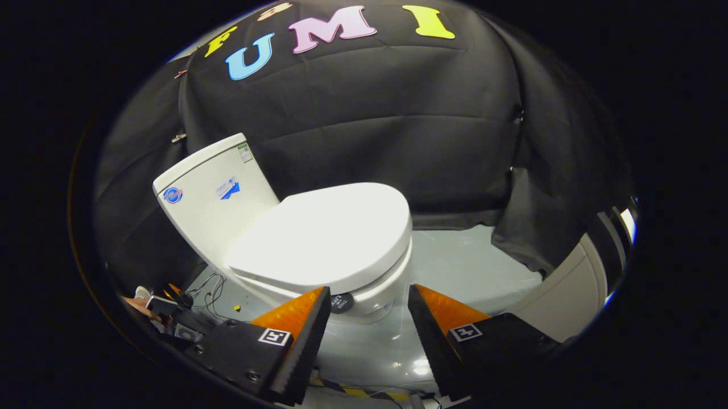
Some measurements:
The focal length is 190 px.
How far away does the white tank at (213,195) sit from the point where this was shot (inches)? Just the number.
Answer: 14.1
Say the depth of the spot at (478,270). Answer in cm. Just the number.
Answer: 51.4
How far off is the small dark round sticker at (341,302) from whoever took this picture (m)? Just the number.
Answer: 0.225
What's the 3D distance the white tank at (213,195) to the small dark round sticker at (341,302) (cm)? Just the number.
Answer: 43.4
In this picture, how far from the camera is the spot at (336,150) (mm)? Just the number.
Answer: 693
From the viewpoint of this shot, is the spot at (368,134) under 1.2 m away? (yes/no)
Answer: Yes
